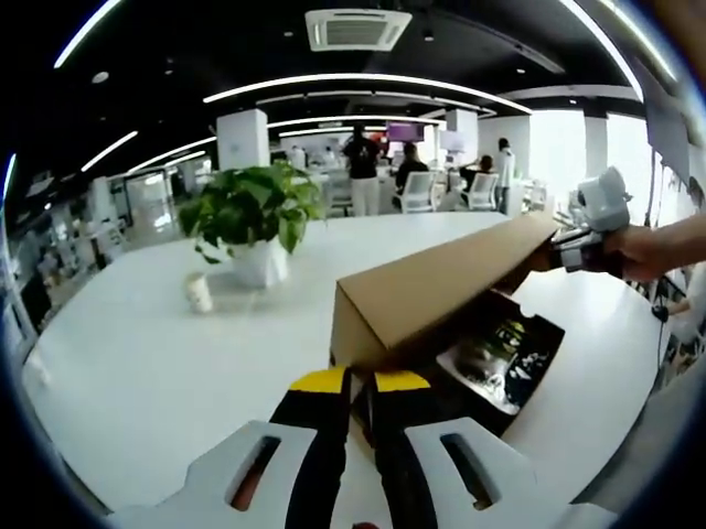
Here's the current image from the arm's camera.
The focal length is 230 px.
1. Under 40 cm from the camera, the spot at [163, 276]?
no
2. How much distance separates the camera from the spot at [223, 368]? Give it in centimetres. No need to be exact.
32 cm
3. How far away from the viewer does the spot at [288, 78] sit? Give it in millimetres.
3034 mm
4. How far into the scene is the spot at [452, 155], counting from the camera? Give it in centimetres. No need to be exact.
354 cm
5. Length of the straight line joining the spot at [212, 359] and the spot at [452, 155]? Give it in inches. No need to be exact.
167 in
